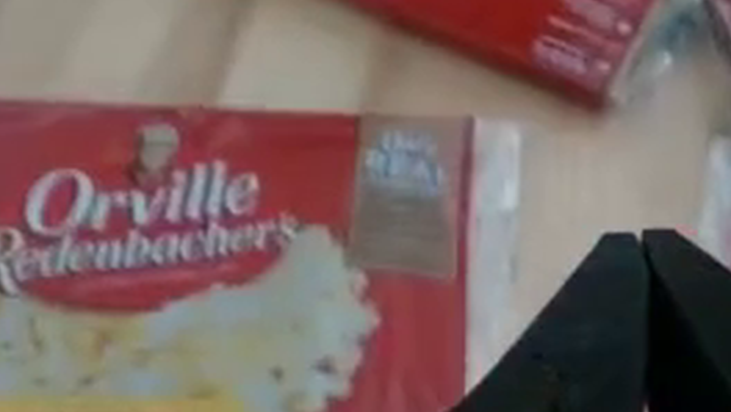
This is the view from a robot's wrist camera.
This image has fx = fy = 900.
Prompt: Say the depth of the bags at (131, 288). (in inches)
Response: From the lens, the bags at (131, 288) is about 8.8 inches away.

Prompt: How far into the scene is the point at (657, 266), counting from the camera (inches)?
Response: The estimated depth of the point at (657, 266) from the camera is 3.6 inches.

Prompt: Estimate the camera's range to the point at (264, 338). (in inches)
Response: From the viewpoint of this photo, the point at (264, 338) is 8.5 inches away.

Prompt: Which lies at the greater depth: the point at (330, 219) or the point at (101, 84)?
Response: Checking the point at (330, 219) against the point at (101, 84), the farther from the camera turns out to be the point at (101, 84).

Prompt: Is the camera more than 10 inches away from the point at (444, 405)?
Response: no

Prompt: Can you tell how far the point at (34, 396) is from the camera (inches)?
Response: Relative to the camera, the point at (34, 396) sits at a depth of 8.4 inches.

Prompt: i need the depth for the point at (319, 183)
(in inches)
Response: The point at (319, 183) has a depth from the camera of 9.3 inches.

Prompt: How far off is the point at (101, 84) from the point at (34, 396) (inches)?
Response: From the point at (34, 396) to the point at (101, 84) it is 3.7 inches.

